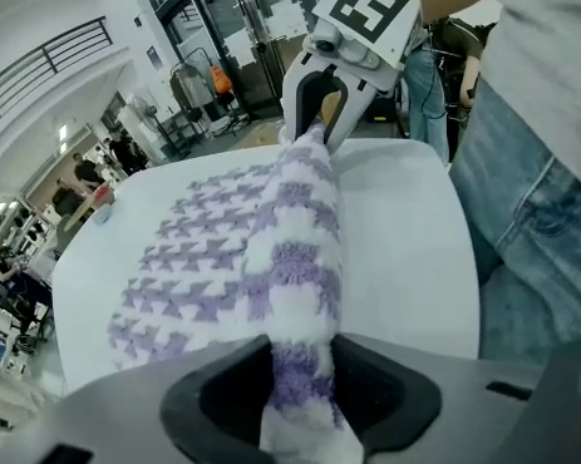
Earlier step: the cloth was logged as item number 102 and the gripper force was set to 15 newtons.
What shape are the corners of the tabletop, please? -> Rounded
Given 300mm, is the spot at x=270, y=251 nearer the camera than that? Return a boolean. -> true
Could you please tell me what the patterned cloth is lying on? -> A white table
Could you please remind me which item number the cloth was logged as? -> The cloth was logged as item number 102.
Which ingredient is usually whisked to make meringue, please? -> Egg whites, with sugar
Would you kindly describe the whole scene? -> A fluffy purple and white patterned cloth lies on a white table, held at its near and far ends by two grippers. A person in jeans and a light top stands at the right. Behind the table is a busy indoor space with other people, hanging clothes and a railing up on the left.
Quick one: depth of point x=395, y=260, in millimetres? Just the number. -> 154
